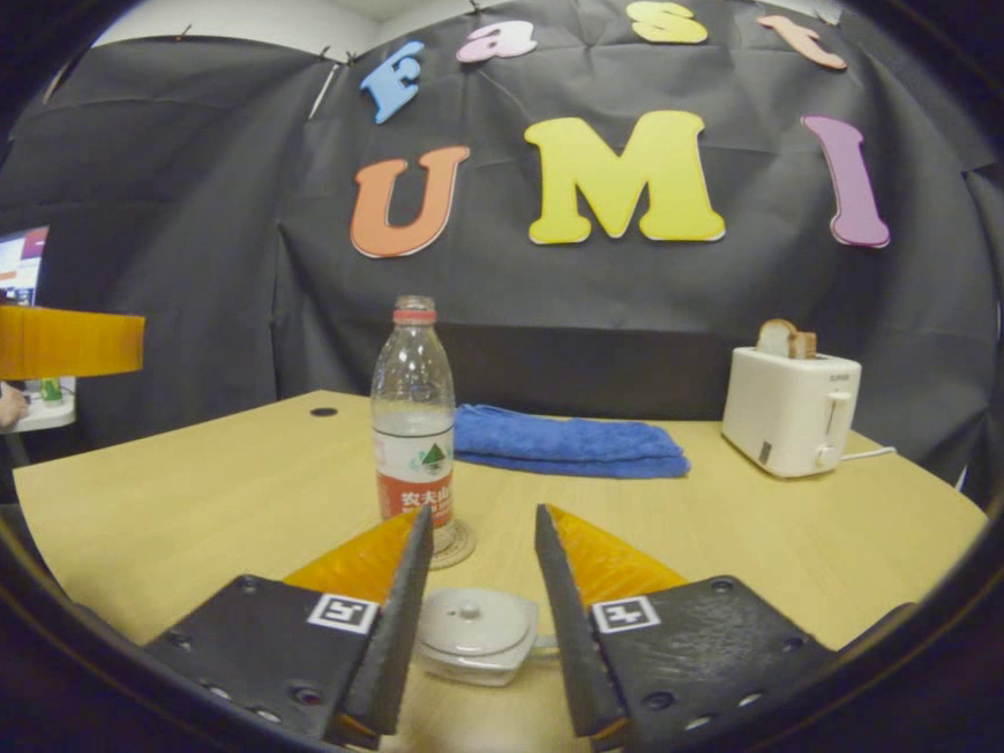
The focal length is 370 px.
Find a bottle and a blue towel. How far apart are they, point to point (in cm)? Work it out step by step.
Bottle: pixel (411, 379), depth ≈ 24.2 cm
Blue towel: pixel (503, 439), depth ≈ 49.1 cm
Gap across the image ≈ 14.1 cm
Depth gap = 49.1 - 24.2 = 24.9 cm
Total distance = √(gap across the image² + depth gap²) = √(14.1² + 24.9²) = 28.6 cm
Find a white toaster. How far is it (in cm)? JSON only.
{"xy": [791, 393], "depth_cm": 31.6}
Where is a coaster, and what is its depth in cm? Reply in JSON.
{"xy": [463, 543], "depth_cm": 28.0}
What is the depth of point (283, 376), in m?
0.85
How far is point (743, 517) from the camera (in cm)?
27.2
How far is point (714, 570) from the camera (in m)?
0.20
